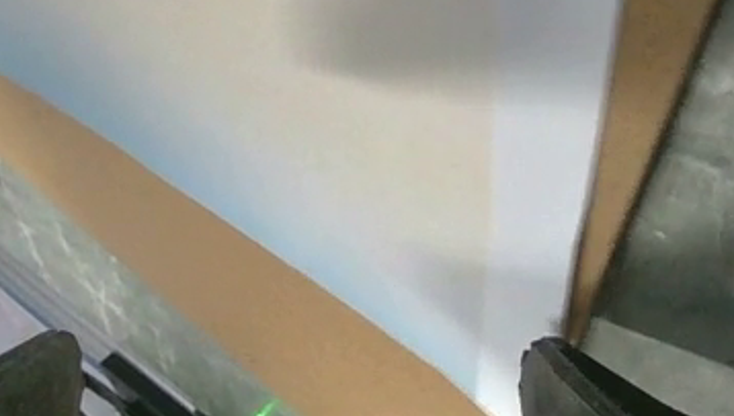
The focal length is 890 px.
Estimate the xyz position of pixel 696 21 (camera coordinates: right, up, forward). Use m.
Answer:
(0.037, 0.021, 0.103)

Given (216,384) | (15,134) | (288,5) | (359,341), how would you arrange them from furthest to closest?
(216,384) > (15,134) > (359,341) > (288,5)

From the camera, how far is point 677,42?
107 millimetres

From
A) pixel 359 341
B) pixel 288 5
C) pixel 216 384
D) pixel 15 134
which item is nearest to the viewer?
pixel 288 5

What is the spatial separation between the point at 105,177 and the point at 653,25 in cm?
22.5

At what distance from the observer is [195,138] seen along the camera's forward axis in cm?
22.2

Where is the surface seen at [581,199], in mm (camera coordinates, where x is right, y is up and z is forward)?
(32, 1, 137)

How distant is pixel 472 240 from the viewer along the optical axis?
165 mm

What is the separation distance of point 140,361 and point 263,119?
0.311 metres

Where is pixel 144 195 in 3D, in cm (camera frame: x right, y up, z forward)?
(-7.0, 0.4, 27.8)

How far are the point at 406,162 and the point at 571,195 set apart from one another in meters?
0.036

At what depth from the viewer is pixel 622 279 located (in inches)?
5.67

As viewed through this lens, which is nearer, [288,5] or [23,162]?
[288,5]

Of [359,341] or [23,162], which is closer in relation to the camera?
[359,341]

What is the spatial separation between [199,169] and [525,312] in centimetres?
10.3

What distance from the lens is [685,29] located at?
4.13 inches

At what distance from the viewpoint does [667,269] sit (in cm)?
13.5

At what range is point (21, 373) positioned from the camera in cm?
11.9

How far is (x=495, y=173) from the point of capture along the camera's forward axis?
0.485ft

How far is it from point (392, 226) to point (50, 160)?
19.5cm

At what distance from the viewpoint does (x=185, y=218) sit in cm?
26.7

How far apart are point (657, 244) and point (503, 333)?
53 millimetres
